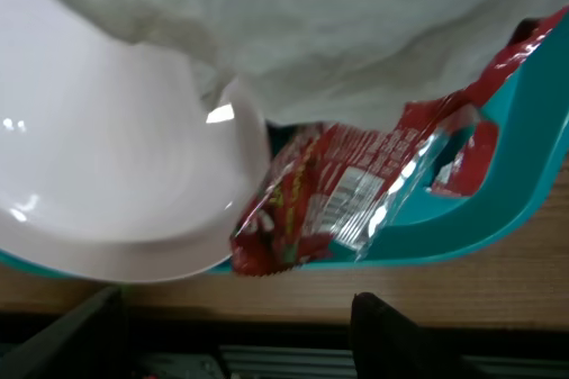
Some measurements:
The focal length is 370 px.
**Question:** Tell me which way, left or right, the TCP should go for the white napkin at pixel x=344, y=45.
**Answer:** Right

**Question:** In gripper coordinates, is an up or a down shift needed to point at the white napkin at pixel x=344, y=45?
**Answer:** Up

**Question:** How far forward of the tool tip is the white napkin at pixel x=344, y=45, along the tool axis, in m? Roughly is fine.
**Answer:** 0.02 m

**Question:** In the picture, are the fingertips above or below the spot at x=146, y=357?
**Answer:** Above

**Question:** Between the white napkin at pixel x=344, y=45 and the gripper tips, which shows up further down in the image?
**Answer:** The gripper tips

